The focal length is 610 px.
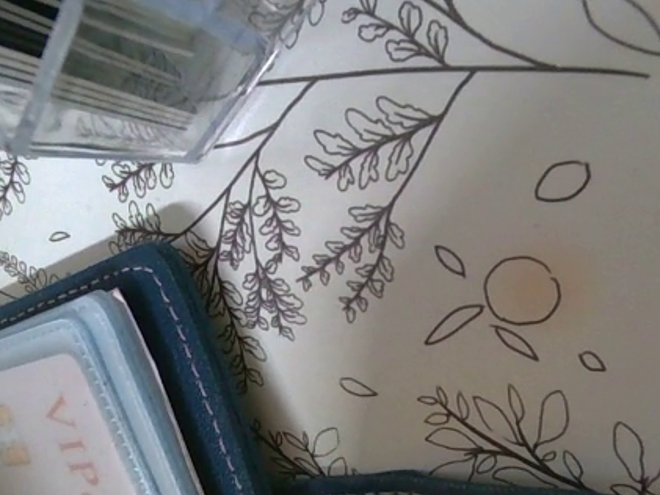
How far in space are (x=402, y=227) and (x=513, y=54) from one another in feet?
0.08

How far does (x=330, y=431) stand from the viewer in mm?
90

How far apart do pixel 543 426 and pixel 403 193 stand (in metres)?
0.04

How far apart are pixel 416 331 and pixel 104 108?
4.5cm

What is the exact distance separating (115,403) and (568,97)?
0.240 ft

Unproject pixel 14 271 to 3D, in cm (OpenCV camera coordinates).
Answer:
(-5.8, 0.5, 11.5)

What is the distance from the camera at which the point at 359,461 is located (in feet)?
0.29

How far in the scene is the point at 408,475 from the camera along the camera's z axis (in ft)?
0.28

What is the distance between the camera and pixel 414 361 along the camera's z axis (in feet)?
0.27

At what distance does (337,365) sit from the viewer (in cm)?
8.7

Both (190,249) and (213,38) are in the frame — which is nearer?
(213,38)

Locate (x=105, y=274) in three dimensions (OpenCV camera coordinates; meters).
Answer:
(-0.033, 0.004, 0.093)

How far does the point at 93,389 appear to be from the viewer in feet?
0.30

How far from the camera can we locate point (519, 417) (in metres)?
0.08

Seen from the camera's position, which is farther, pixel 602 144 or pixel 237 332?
pixel 237 332

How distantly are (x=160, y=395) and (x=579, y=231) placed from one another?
6.1 cm

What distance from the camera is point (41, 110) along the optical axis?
5.9cm

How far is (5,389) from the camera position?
10.1 centimetres

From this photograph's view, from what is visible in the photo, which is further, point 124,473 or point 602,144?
point 124,473

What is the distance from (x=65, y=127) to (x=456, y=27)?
0.04 m

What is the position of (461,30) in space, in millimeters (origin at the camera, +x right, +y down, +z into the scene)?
(15, -24, 70)
